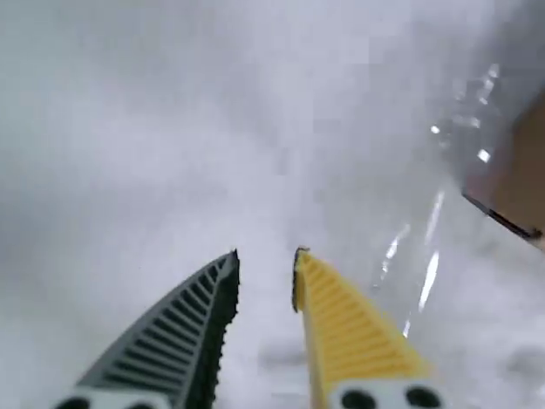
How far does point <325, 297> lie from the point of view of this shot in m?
From where the picture was taken, point <325, 297> is about 0.106 m away.
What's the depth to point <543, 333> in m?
Seen from the camera, point <543, 333> lies at a depth of 0.210 m.
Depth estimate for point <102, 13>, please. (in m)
The image puts point <102, 13> at a depth of 0.145 m.
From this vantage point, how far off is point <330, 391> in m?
From the viewpoint of this photo, point <330, 391> is 0.074 m away.
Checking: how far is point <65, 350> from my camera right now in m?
Point <65, 350> is at a depth of 0.198 m.
